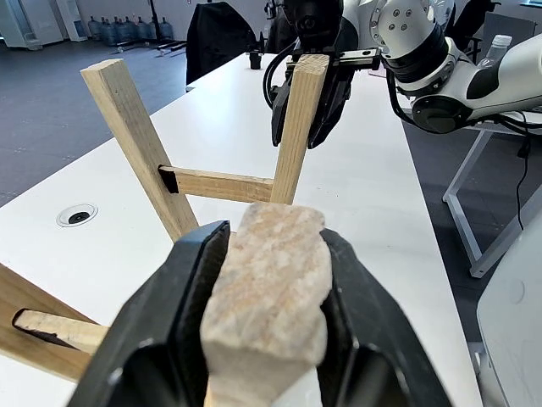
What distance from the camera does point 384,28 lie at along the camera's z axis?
269 millimetres

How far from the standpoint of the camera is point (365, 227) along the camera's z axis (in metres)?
0.40

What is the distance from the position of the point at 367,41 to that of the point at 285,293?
12.53 inches

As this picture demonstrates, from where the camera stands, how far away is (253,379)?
0.07 m

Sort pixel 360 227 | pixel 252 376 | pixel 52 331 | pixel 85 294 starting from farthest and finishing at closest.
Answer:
pixel 360 227 → pixel 85 294 → pixel 52 331 → pixel 252 376

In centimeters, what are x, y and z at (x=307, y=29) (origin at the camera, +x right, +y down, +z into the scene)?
(3.1, -15.7, 21.5)

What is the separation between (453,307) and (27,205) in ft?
2.00

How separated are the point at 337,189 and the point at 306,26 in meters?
0.30

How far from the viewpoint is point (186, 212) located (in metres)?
0.28

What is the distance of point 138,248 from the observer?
0.35 m

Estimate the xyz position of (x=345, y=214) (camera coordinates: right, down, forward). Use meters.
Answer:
(0.124, -0.005, 0.423)

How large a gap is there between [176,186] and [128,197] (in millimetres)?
236

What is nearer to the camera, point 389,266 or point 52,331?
point 52,331

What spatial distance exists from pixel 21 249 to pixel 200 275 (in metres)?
0.41

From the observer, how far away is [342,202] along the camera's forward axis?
44.6 cm

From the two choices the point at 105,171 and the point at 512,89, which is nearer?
the point at 512,89

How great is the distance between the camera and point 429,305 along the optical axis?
1.010 feet

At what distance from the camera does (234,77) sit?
0.96 meters

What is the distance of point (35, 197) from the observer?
15.99 inches

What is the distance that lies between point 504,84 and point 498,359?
0.925ft

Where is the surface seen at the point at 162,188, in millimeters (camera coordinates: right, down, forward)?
(-102, -26, 240)

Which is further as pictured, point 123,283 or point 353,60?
point 123,283

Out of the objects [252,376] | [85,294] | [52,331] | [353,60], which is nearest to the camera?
[252,376]
